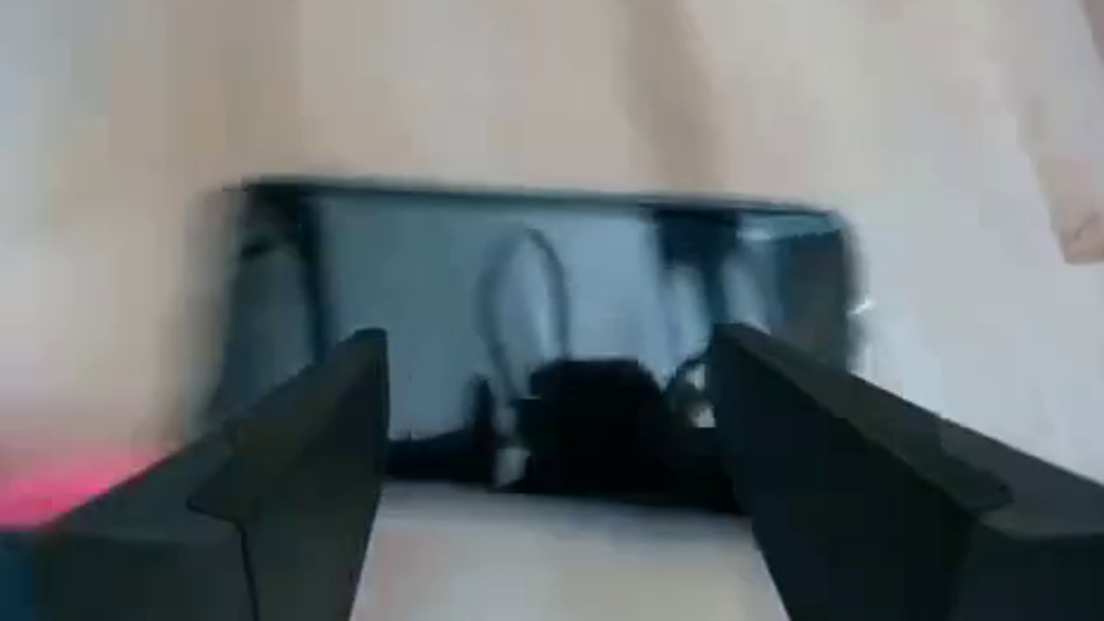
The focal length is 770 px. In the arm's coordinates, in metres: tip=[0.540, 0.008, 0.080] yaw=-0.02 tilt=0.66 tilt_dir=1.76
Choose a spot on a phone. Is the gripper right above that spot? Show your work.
Phone: pixel (535, 345)
Where the gripper would land: (580, 404)
Gap right in the image ~ -0.009 m
Gap up in the image ~ 0.014 m
Image right, in the arm's axes = (cos(yaw), sin(yaw)) = (cos(-0.02), sin(-0.02)) = (1.000, -0.020)
Image up, in the arm's axes = (-sin(yaw), cos(yaw)) = (0.020, 1.000)
Move = gap right * image right + gap up * image up = -0.009 * (1.000, -0.020) + 0.014 * (0.020, 1.000) = (-0.009, 0.014) m
Goal = tip + move = (0.540, 0.008) + (-0.009, 0.014) = (0.531, 0.022) m
Distance to move = sqrt((-0.009)**2 + 0.014**2) = 0.017 m
Lined up (within 0.02 m)? 0.017 < 0.02, so yes
